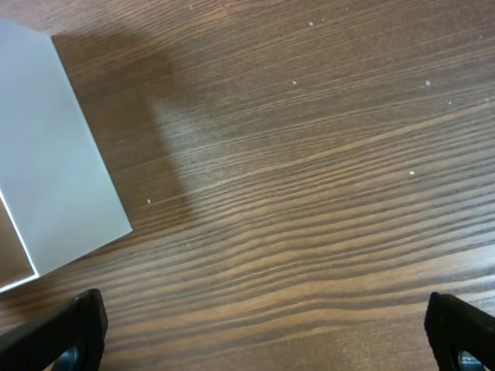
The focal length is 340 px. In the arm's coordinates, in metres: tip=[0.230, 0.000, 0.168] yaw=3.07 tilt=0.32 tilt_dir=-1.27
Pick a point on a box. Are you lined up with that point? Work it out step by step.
Box: pixel (35, 211)
Going straight down, the gripper lands at: (302, 199)
Gap right in the image ≈ -0.167 m
Gap up in the image ≈ 0.001 m
Image right, in the arm's axes = (cos(yaw), sin(yaw)) = (cos(3.07), sin(3.07)) = (-0.997, 0.072)
Image up, in the arm's axes = (-sin(yaw), cos(yaw)) = (-0.072, -0.997)
Move = gap right * image right + gap up * image up = -0.167 * (-0.997, 0.072) + 0.001 * (-0.072, -0.997) = (0.166, -0.013) m
New position = tip + move = (0.230, 0.000) + (0.166, -0.013) = (0.396, -0.013) m
Length of the move = sqrt(0.166^2 + (-0.013)^2) = 0.167 m
Lined up (within 0.02 m)? 0.167 >= 0.02, so no
